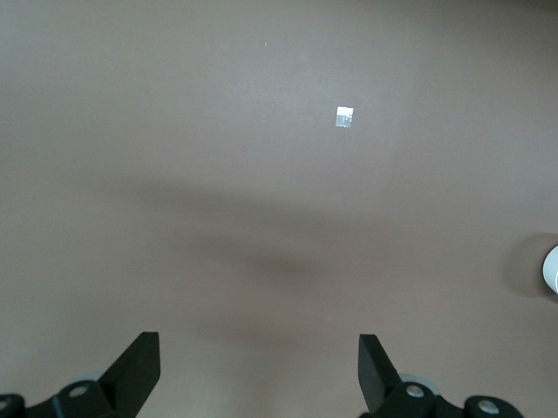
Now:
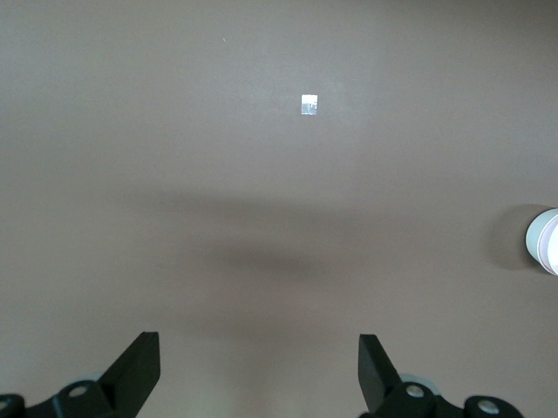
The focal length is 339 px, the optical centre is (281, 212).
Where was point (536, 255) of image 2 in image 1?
[553, 284]
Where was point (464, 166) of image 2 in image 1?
[490, 191]
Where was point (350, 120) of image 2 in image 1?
[383, 136]
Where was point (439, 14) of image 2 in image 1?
[482, 39]
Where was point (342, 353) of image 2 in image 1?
[351, 365]
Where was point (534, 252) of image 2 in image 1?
[551, 281]
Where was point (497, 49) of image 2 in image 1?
[535, 78]
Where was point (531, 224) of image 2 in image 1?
[549, 253]
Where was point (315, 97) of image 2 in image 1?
[350, 109]
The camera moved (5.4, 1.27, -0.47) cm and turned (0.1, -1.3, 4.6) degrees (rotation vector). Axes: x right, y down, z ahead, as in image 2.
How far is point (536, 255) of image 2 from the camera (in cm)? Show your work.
Match in image 1: (553, 284)
Lens distortion: small
Without the rotation = (553, 284) rotated by (-0.1, 1.3, -4.6) degrees = (571, 263)
Parallax in x = 571 - 536 = 35 px
Pixels from centre = 571 - 281 = 290 px
Depth = (focal length * move right - pixels from centre * move ahead) / parallax = (339 * 5.4 - 290 * (-0.47)) / 35 = (1830.6 - (-136.3)) / 35 = 1966.9 / 35 = 56.2 cm
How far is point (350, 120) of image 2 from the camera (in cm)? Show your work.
Match in image 1: (383, 136)
Lens distortion: small
Without the rotation = (383, 136) rotated by (-0.1, 1.3, -4.6) degrees = (385, 128)
Parallax in x = 385 - 350 = 35 px
Pixels from centre = 385 - 281 = 104 px
Depth = (focal length * move right - pixels from centre * move ahead) / parallax = (339 * 5.4 - 104 * (-0.47)) / 35 = (1830.6 - (-48.88)) / 35 = 1879.48 / 35 = 53.7 cm
